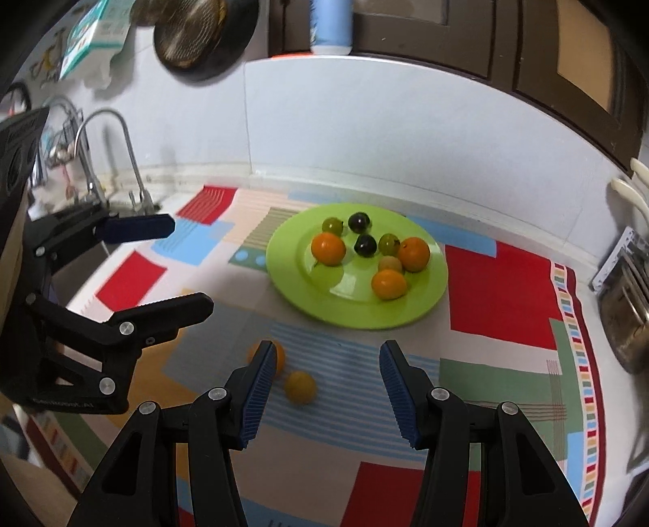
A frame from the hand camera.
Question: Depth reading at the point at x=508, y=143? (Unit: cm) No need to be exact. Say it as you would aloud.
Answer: twenty-four centimetres

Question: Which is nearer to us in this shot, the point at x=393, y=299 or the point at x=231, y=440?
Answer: the point at x=231, y=440

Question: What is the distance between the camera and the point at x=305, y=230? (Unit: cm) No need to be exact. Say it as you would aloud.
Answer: thirty-three centimetres

